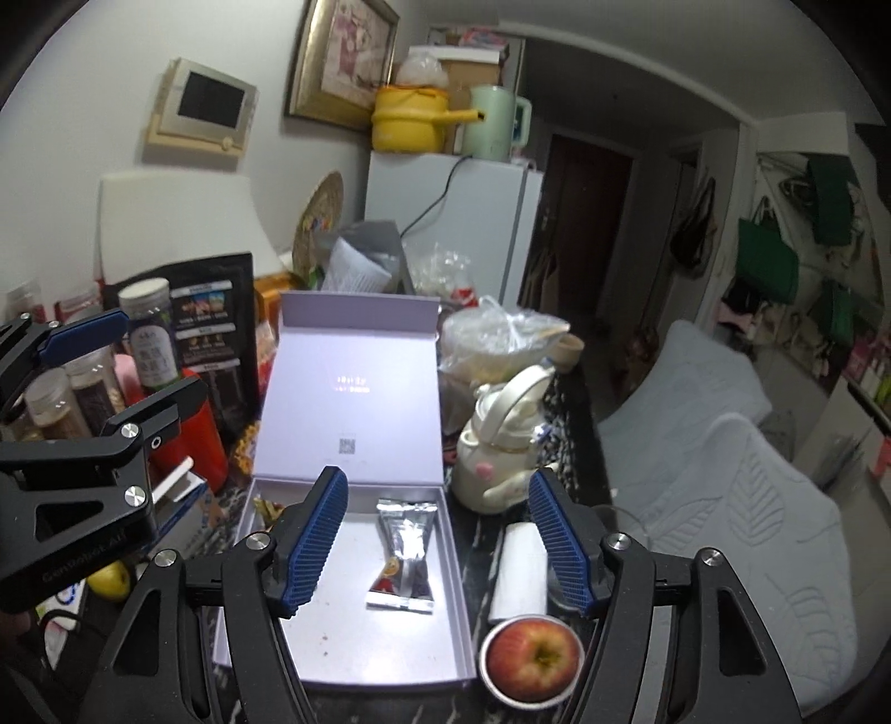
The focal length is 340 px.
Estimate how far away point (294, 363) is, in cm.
43.1
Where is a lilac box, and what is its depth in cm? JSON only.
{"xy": [354, 390], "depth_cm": 42.6}
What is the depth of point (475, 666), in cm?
22.8
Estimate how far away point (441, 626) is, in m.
0.283
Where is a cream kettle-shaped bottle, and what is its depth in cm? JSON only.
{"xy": [496, 463], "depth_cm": 36.3}
